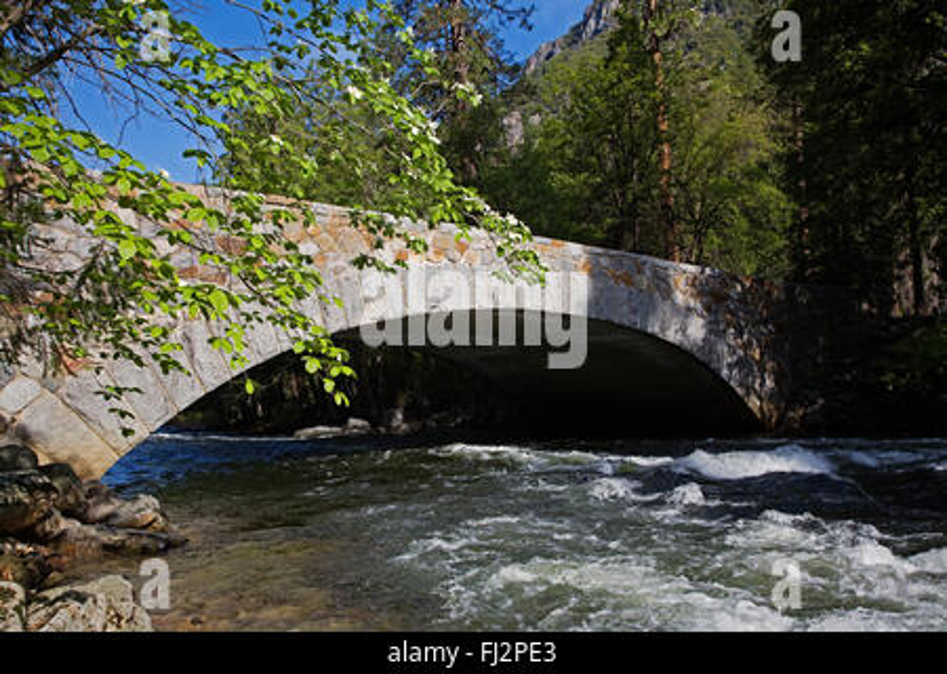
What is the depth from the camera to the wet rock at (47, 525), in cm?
325.4
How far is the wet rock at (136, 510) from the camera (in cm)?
376.2
